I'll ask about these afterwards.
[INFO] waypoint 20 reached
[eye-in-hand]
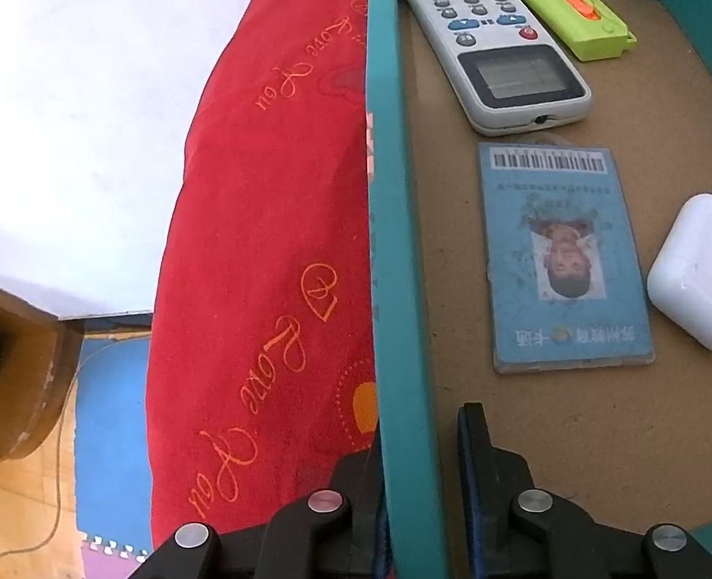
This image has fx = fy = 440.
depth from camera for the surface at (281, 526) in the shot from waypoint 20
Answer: Roughly 2.8 inches
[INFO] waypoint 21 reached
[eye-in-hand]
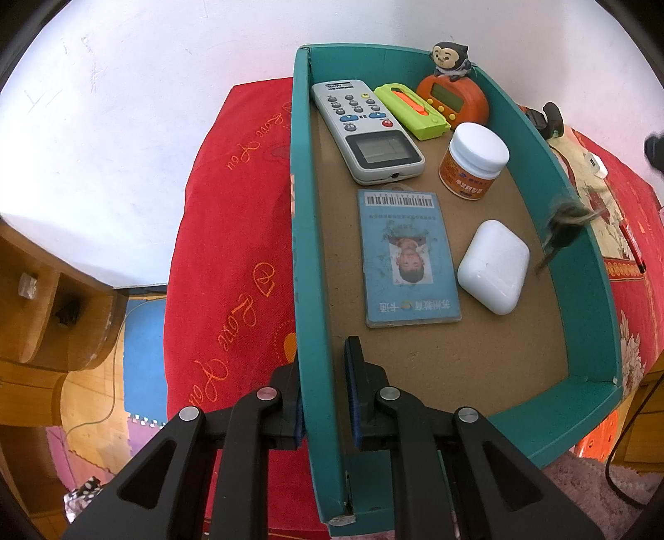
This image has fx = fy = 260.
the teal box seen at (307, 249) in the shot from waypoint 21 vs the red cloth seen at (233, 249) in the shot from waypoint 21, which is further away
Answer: The red cloth
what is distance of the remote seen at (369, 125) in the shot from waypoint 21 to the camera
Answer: Roughly 6.5 inches
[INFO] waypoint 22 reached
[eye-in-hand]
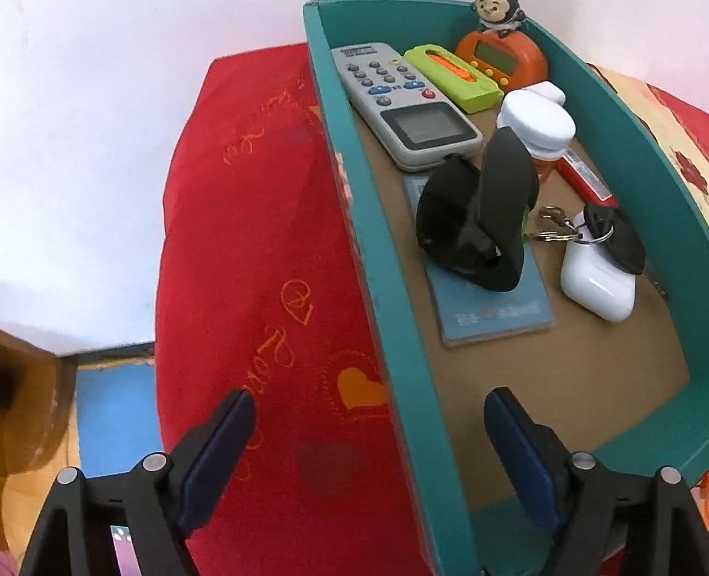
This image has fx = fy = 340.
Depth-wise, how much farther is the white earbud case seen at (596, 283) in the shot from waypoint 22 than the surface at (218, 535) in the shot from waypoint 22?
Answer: Roughly 0.8 inches
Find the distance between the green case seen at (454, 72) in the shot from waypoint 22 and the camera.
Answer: Roughly 7.5 inches
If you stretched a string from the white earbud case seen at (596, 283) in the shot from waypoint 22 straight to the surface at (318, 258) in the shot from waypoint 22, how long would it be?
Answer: Roughly 5.0 inches
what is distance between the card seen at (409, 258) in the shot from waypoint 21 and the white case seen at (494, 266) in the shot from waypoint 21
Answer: Roughly 2.0 inches
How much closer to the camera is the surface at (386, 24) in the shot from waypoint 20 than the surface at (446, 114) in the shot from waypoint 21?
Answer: 2.2 inches
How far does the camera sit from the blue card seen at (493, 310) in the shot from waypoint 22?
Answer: Roughly 5.4 inches
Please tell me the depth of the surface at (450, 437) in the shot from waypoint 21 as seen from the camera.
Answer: Roughly 2.5 inches
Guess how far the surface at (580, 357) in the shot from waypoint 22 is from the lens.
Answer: Roughly 5.1 inches
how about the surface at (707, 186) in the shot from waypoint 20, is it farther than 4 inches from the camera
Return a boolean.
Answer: True
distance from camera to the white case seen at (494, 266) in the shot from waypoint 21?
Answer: Roughly 4.8 inches
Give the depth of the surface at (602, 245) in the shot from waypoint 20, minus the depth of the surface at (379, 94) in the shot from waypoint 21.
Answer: -2.0 inches
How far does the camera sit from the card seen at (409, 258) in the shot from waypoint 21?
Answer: Roughly 5.6 inches
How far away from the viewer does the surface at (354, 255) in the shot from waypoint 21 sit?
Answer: Roughly 5.7 inches
